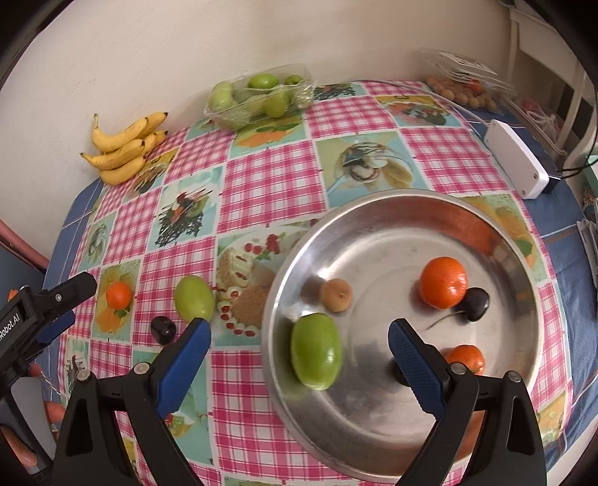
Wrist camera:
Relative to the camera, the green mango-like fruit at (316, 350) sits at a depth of 14.1 centimetres.
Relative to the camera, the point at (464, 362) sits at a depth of 11.4 centimetres.
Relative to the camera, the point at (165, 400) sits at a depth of 5.9 centimetres.
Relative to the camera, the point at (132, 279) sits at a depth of 24.9 centimetres.
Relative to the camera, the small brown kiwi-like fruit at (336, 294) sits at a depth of 16.5 centimetres.
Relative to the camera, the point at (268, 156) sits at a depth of 27.9 centimetres.
